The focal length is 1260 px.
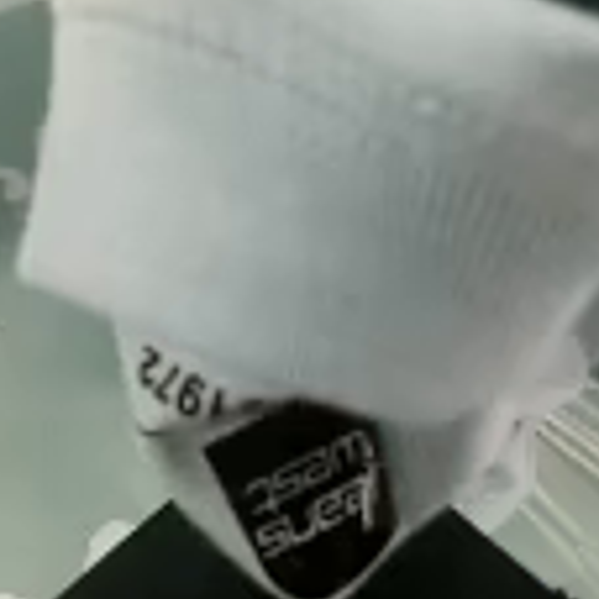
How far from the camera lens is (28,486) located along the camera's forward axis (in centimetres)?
17.3

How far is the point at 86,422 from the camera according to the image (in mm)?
173

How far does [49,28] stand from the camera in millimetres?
152

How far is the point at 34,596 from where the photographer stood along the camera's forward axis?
180 mm

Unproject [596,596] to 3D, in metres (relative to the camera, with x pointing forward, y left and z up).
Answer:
(0.230, -0.054, -0.054)

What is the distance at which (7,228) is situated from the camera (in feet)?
0.521

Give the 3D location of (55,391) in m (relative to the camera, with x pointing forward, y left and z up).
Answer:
(0.170, 0.033, -0.012)

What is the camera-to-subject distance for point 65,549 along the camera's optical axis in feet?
0.586

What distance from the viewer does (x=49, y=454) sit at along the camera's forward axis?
172 millimetres

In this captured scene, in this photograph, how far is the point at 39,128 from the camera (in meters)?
0.156

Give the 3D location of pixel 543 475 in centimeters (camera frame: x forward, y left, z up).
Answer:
(21.4, -4.1, -3.0)

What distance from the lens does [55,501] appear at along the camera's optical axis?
0.176 meters
